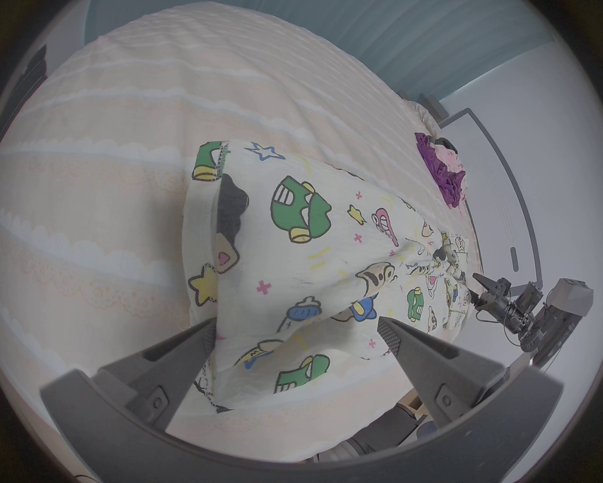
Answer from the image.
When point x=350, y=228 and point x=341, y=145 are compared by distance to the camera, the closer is point x=350, y=228.
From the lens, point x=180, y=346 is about 4.9 centimeters away.
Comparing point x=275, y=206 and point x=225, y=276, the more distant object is point x=275, y=206.
